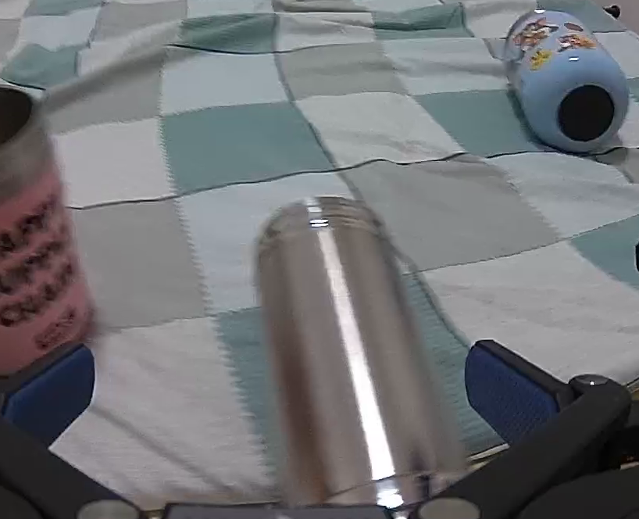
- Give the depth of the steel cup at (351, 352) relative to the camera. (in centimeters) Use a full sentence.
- The distance from the camera to the steel cup at (351, 352) comes out to 19.4 cm.
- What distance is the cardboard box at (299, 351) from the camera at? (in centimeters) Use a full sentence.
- I don't see any cardboard box in this image.
